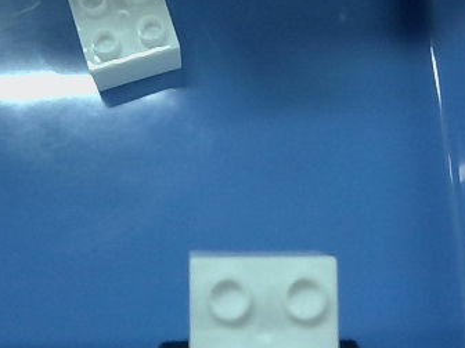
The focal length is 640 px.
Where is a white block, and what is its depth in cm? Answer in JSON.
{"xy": [121, 13], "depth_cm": 21.9}
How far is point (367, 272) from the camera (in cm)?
22.0
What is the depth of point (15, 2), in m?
0.24
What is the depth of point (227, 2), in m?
0.24
